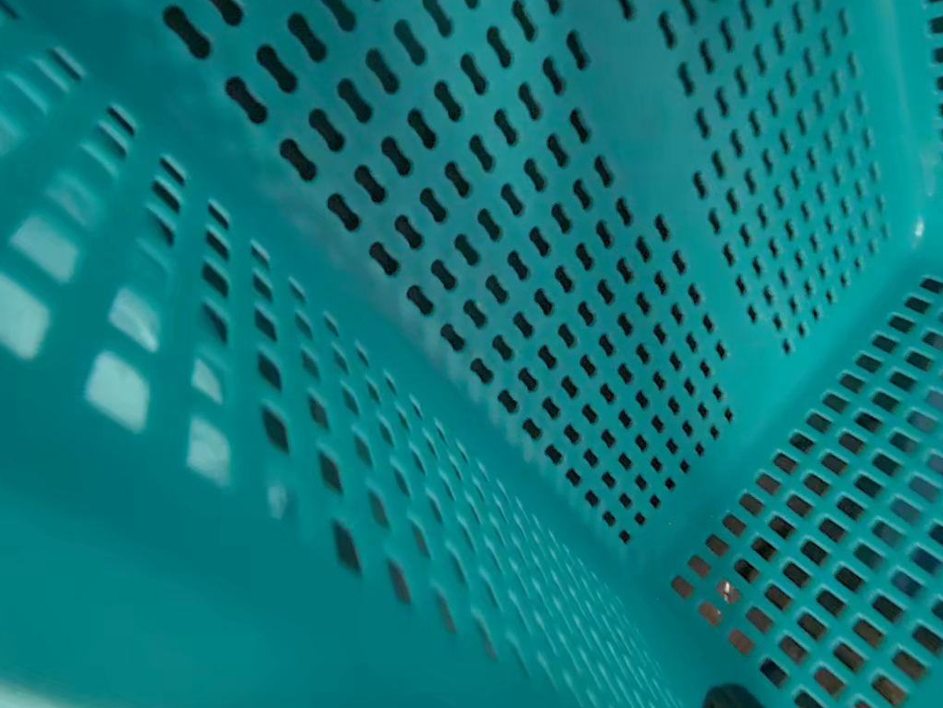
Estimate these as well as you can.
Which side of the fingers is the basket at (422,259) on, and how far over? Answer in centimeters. left 1.4
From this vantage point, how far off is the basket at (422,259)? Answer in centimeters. 15.6
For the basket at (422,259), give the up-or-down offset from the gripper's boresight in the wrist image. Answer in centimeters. up 3.1
